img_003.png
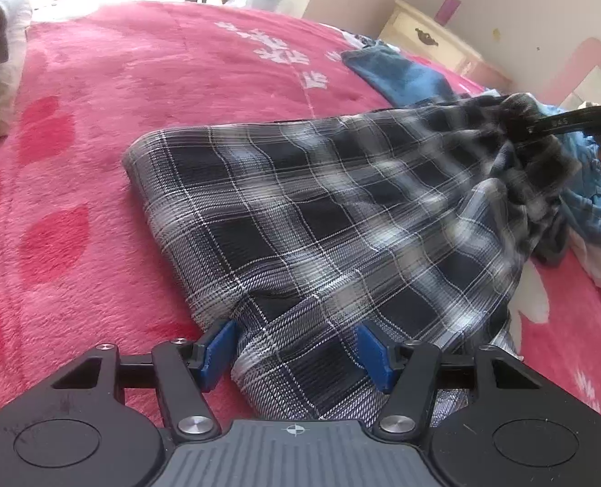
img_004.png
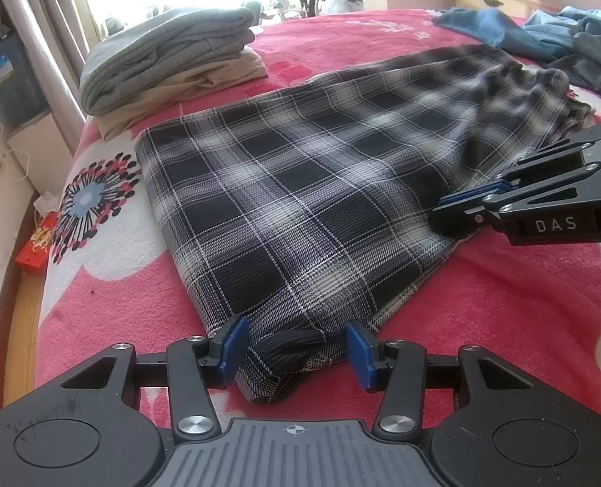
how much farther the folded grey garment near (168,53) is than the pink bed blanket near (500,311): 7.4 inches
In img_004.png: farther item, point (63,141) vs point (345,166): point (63,141)
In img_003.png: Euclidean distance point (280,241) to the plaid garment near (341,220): 1.9 inches
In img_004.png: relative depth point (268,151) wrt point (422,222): 2.1 inches
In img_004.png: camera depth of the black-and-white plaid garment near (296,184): 8.8 inches
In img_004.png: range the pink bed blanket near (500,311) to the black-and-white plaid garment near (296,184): 5.8 inches
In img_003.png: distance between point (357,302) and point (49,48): 14.1 inches
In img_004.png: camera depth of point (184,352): 3.7 inches
